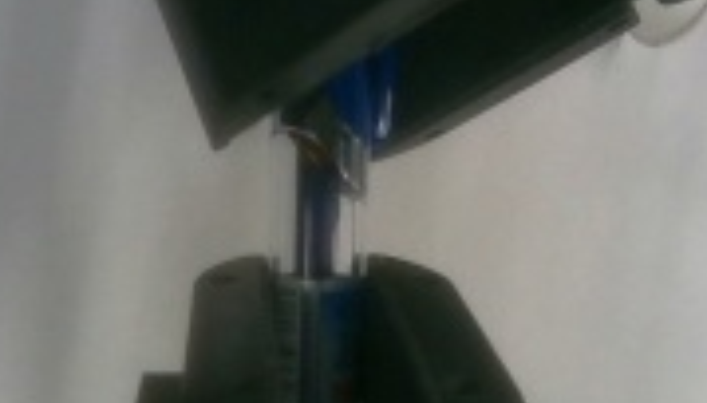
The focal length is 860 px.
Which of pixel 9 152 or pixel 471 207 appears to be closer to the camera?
pixel 9 152

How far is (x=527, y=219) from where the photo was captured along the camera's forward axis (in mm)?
215

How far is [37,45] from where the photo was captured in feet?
0.486

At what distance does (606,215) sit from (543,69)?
122 millimetres

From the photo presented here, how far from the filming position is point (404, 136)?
12.3cm

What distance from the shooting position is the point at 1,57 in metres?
0.145

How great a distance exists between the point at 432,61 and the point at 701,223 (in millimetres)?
161

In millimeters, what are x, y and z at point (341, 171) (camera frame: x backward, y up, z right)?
(-87, 3, -1)

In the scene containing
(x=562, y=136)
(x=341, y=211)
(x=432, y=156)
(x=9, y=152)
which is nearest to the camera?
(x=341, y=211)

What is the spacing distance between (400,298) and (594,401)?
156 millimetres

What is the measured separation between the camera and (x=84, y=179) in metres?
0.152

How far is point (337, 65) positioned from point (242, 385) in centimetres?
2.8

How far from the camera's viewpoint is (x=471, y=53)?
0.384 feet

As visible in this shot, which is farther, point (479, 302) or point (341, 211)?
point (479, 302)

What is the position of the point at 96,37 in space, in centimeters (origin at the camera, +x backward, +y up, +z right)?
(-15.5, 3.0, -4.7)

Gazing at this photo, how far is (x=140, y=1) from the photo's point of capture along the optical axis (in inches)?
6.30

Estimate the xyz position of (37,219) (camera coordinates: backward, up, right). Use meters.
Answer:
(-0.147, -0.003, -0.056)

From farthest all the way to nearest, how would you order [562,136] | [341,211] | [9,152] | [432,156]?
[562,136] > [432,156] > [9,152] > [341,211]

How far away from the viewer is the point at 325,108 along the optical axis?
0.279 ft

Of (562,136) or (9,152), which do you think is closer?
(9,152)

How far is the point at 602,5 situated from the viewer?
0.112 metres

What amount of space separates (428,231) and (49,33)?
3.65 inches

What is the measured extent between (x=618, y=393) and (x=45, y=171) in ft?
0.522
